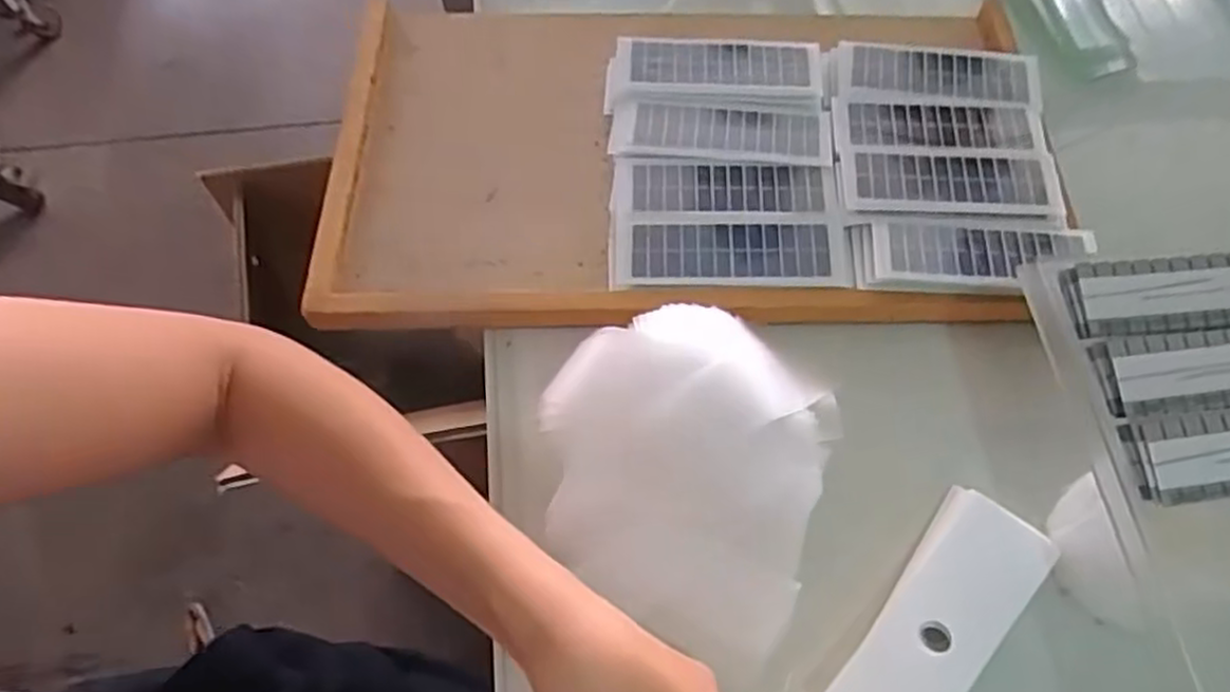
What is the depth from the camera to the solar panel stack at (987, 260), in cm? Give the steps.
Edges: (851, 246), (1095, 252)
Physical size across the line of sight ≈ 15.6 cm
Apparent size = √((1095 − 851)² + (252 − 246)²) = 244 px
Focal length ≈ 760 px
Distance = focal length × physical size / apparent size = 760 × 15.6 / 244 = 48.6 cm
